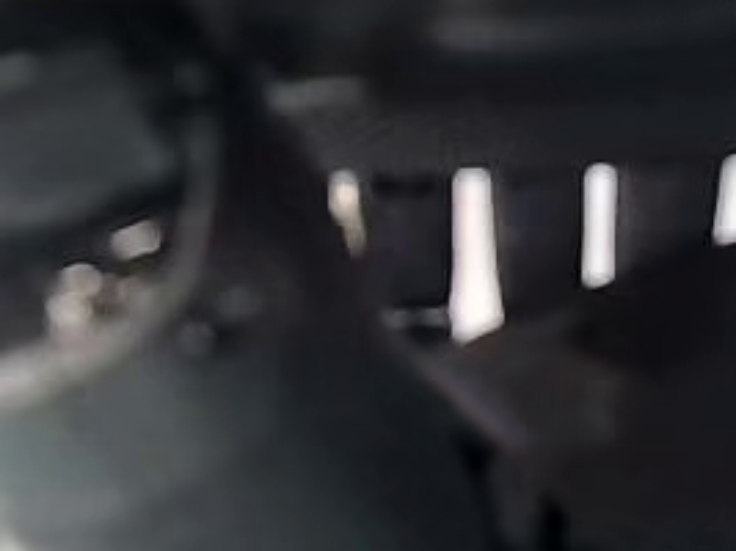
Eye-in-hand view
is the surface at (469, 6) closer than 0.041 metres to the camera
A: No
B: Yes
A: No
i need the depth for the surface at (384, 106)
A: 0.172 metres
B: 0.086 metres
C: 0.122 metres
B: 0.086 metres
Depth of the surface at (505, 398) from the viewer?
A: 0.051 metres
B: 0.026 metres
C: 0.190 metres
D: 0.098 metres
D: 0.098 metres
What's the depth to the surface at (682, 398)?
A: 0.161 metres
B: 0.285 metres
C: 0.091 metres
C: 0.091 metres
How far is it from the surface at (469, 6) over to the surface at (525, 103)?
0.018 metres.
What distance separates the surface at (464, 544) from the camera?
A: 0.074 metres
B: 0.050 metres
A: 0.074 metres
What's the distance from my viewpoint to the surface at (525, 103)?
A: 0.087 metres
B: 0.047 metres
A: 0.087 metres
